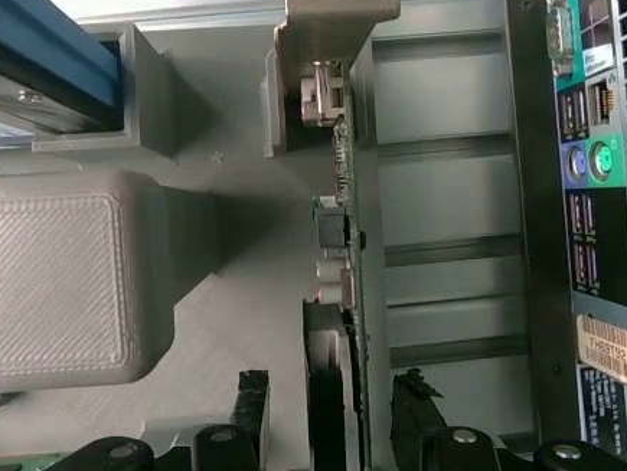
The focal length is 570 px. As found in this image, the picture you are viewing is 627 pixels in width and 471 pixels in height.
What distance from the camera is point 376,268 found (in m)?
0.218

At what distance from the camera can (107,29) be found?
0.172 m

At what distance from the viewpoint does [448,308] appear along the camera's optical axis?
223mm

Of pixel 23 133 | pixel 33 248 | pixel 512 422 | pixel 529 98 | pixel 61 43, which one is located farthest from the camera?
pixel 512 422

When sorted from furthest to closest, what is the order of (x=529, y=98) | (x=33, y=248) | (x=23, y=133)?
1. (x=529, y=98)
2. (x=23, y=133)
3. (x=33, y=248)

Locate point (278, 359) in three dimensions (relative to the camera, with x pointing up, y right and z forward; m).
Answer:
(-0.047, -0.013, 0.217)

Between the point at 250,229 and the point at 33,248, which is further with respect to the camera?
the point at 250,229

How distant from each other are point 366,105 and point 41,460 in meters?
0.178

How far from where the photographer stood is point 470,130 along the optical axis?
0.220m

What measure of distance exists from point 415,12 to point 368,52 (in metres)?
0.026

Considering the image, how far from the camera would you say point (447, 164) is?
220 millimetres

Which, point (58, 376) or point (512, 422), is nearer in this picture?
point (58, 376)

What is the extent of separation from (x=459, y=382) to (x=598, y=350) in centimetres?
5.4

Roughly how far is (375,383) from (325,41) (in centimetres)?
14.7

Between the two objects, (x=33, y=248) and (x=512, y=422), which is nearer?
(x=33, y=248)

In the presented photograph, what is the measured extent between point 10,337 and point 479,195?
183 millimetres

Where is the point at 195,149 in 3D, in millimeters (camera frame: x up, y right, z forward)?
(32, -44, 211)

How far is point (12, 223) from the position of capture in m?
0.072

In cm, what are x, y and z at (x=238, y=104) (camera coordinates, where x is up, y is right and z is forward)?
(4.9, -2.8, 21.1)

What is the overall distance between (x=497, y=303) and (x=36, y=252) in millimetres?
188

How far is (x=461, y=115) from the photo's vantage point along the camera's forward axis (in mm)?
219

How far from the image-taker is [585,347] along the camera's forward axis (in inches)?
7.90

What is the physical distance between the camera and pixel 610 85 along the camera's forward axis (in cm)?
16.9
